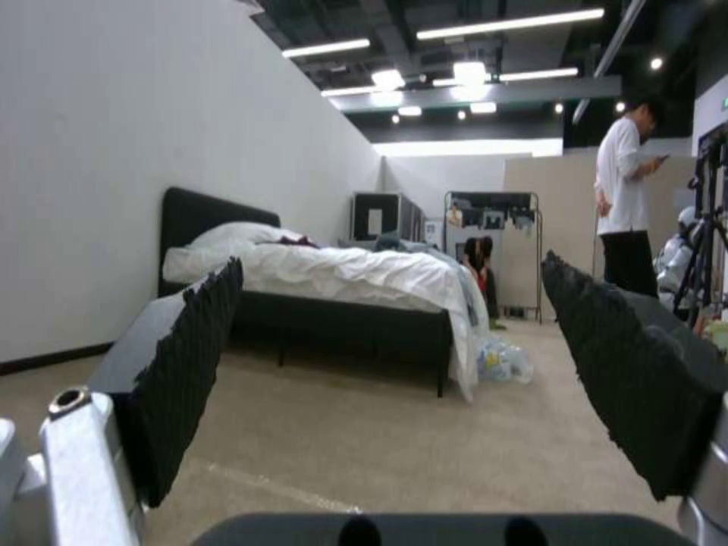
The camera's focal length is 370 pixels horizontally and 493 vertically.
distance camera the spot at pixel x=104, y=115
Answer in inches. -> 84.5 inches.
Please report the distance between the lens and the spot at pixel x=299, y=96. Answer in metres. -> 4.205 metres.
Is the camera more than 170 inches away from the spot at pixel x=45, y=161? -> No.
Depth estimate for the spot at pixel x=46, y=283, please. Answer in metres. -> 1.901 metres.
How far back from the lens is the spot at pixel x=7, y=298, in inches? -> 68.9 inches.
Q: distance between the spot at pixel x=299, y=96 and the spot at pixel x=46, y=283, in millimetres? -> 2923 millimetres.
